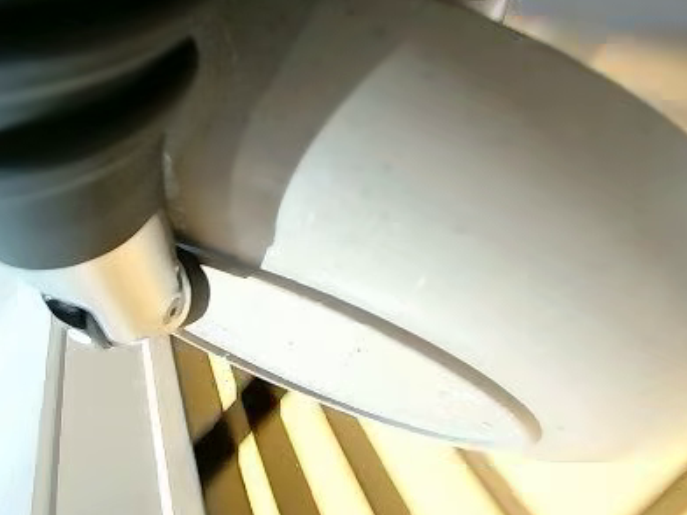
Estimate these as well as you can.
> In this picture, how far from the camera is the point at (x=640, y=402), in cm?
About 11.2cm from the camera.
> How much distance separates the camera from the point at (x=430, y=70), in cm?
8.3cm, roughly.
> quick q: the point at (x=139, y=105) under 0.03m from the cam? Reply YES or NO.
NO
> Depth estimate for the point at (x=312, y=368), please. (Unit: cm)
Looks like 14.6cm.
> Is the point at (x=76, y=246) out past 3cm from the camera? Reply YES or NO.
YES
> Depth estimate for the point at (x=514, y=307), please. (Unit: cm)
Roughly 9.7cm.
